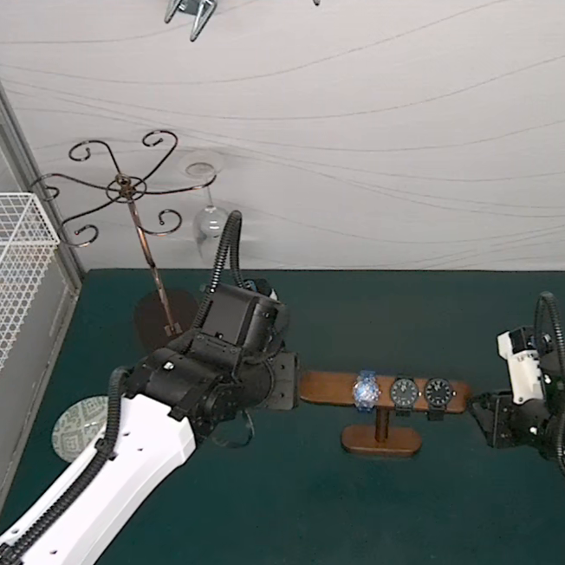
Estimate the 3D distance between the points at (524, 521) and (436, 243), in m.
0.545
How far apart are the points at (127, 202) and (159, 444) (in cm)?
52.0
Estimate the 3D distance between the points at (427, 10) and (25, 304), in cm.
65.1
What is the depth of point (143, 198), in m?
0.899
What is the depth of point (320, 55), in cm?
92.3
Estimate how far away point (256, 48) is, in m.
0.912
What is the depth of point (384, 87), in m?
0.967
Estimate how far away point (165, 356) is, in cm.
56.2
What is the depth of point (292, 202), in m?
1.167
